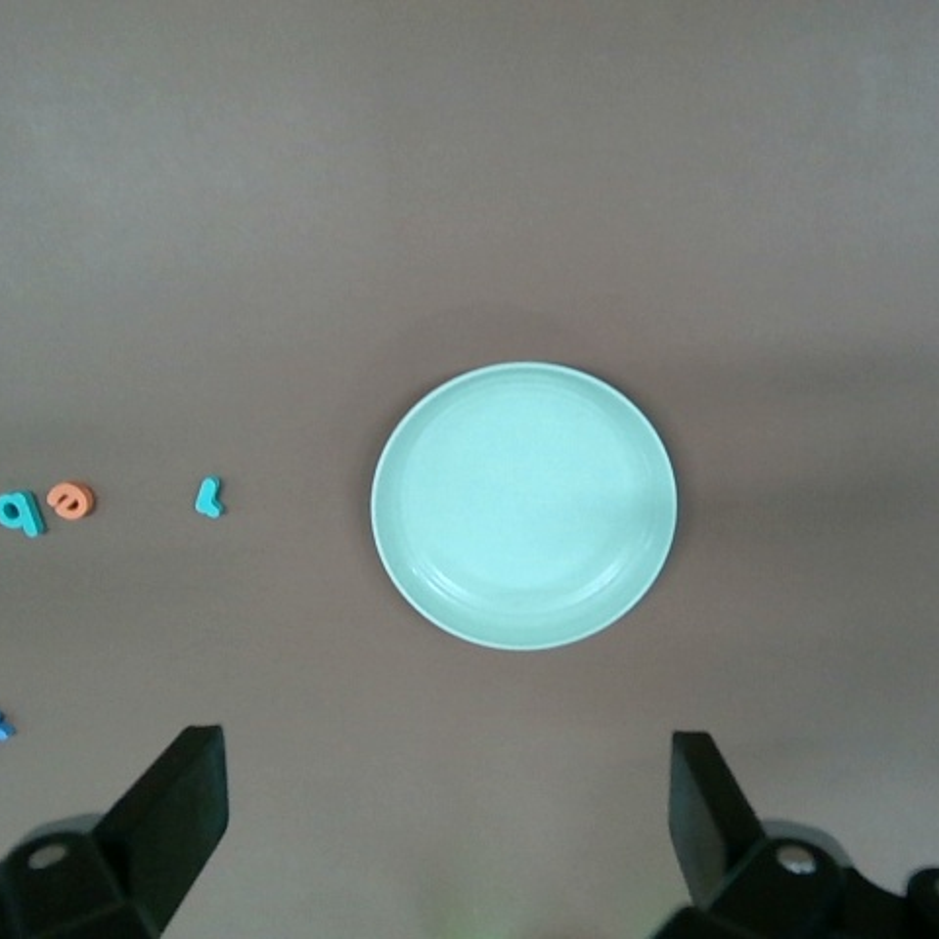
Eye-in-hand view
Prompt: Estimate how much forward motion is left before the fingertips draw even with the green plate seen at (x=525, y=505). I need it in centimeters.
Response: 35.3cm

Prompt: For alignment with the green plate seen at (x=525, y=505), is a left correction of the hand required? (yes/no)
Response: no

